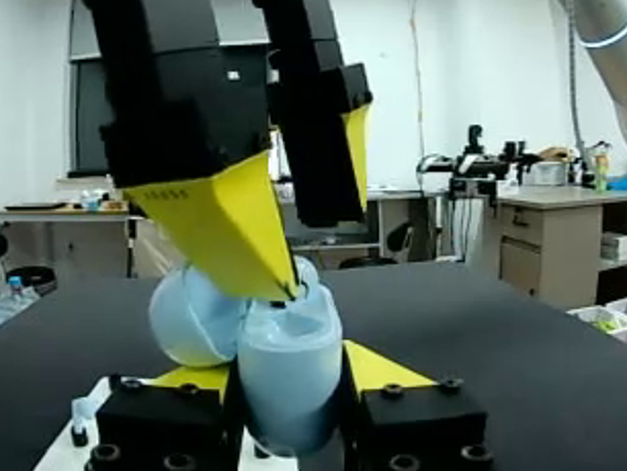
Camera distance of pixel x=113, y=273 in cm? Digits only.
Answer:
266
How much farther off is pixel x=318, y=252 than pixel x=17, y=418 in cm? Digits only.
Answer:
232
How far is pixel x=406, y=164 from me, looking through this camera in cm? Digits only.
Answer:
293
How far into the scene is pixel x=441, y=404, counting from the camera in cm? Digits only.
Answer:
8
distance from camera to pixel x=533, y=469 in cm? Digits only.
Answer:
21
